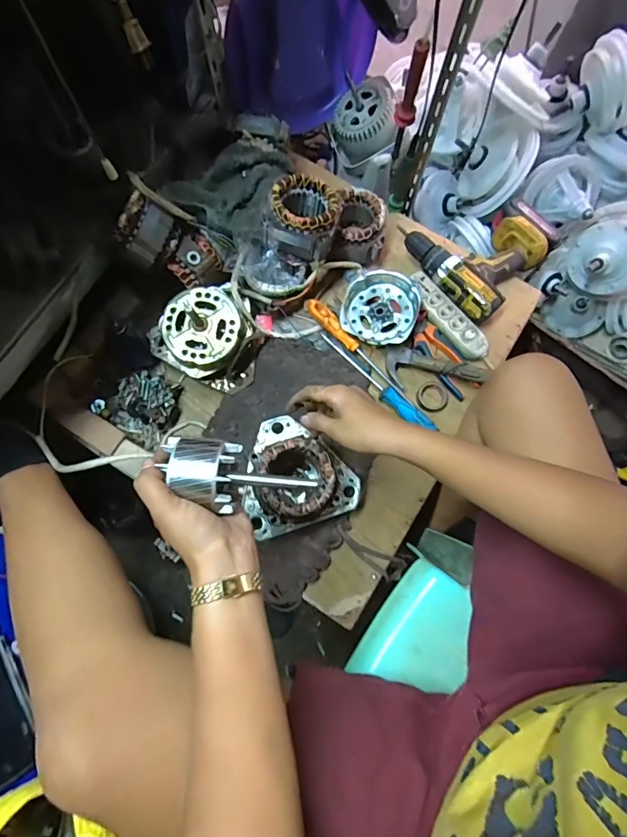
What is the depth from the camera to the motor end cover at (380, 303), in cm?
66.8
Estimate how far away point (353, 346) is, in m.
0.65
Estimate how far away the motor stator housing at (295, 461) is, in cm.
58.6
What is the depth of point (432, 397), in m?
0.66
